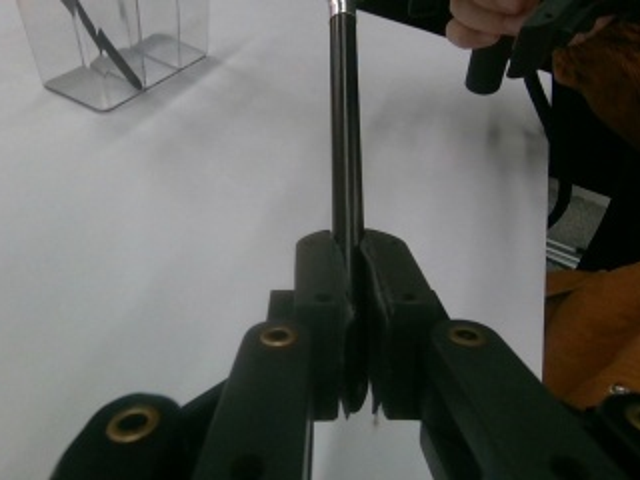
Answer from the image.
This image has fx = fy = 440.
Compared with point <227, 357>, is point <391, 121> closer to the camera? No.
i need the depth for point <323, 79> 38.8 cm.
Compute the norm of the vector from point <457, 197> to point <31, 131>. 28.5 cm.
